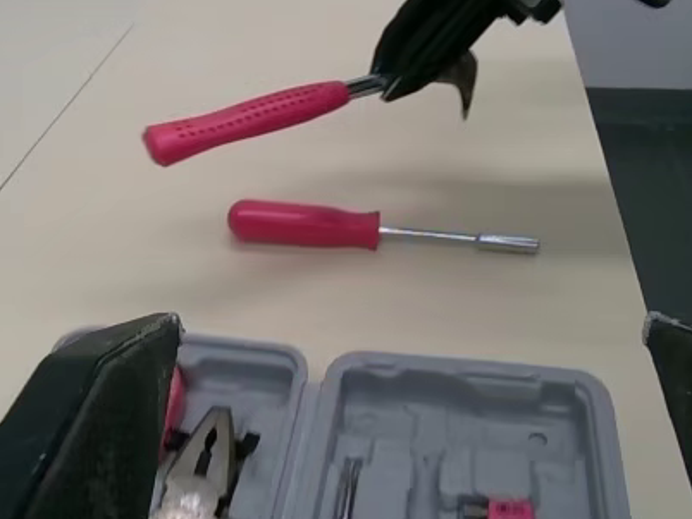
**Question:** depth of the surface at column 21, row 124
(Unit: cm) Roughly is fine. Write numbers in words.
**Answer:** Fifty centimetres.

**Question:** distance from camera to the surface at column 12, row 150? (Unit: cm) Roughly is fine. Write numbers in words.
**Answer:** Forty-seven centimetres.

**Question:** Depth-wise, how much farther is the surface at column 240, row 255 than the surface at column 500, row 439? (Unit: cm) Roughly is fine. Write numbers in words.
**Answer:** Ten centimetres.

**Question:** Could you tell me how far apart the surface at column 303, row 361 and the surface at column 500, row 439 really are? (Unit: cm) Roughly is fine. Write numbers in words.
**Answer:** Nine centimetres.

**Question:** is the surface at column 303, row 361 closer than 10 centimetres to the camera
**Answer:** Nope.

**Question:** Who is nearer to the camera, the surface at column 315, row 377 or the surface at column 408, row 451?
**Answer:** The surface at column 408, row 451.

